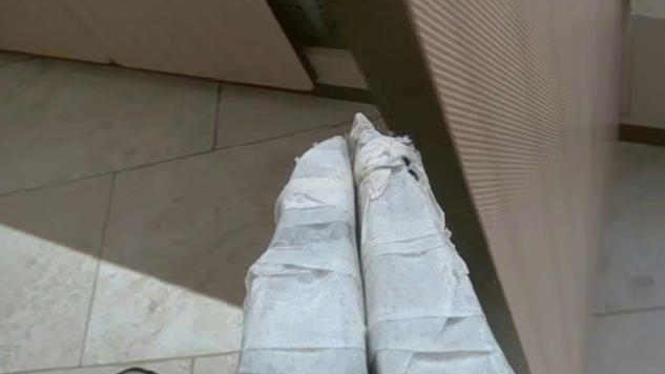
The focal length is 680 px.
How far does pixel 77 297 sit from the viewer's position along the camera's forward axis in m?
1.036

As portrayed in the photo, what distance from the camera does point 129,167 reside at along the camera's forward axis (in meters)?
1.145

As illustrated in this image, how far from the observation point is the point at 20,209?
3.868ft

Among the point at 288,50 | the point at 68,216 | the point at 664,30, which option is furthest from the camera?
the point at 68,216

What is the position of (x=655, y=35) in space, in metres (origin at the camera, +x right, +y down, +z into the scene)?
(0.314, -0.148, 0.675)

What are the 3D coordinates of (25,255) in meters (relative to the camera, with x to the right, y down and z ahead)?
(-0.524, 0.118, 1.118)

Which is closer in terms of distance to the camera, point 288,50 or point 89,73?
point 288,50

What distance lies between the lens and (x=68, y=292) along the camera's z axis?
1047mm

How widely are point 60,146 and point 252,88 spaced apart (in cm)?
39.0

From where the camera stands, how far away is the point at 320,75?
1003 mm

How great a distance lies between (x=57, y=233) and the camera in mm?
1120

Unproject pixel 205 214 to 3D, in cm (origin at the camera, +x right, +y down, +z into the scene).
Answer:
(-19.9, 4.4, 103.7)

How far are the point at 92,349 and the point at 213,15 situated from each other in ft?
1.698

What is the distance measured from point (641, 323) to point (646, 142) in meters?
0.235

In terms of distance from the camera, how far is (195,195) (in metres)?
1.063

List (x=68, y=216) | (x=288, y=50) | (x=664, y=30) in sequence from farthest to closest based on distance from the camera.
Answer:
(x=68, y=216), (x=288, y=50), (x=664, y=30)

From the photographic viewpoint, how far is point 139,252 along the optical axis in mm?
1044

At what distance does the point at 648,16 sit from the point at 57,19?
0.919 meters

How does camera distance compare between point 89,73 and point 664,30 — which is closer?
point 664,30

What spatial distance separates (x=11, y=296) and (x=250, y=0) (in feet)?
2.082

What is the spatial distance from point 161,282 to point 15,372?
0.869 feet

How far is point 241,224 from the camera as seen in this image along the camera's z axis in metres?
1.007
